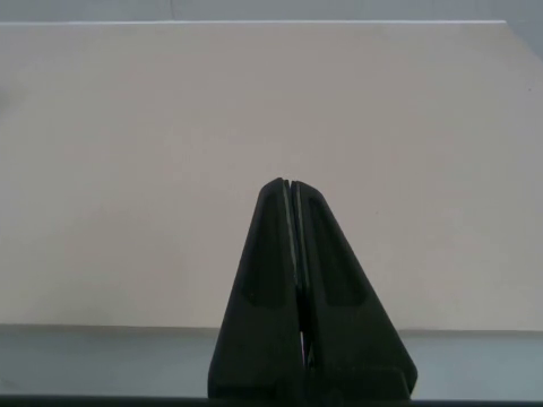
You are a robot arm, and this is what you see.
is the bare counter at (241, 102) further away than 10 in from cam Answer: yes
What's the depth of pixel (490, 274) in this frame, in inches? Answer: 14.1 in
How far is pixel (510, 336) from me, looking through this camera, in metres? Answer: 0.326 m
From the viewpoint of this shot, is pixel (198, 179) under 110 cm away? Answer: yes
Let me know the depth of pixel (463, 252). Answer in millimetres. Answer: 374 mm
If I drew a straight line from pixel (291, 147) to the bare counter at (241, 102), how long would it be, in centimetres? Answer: 11.9 cm
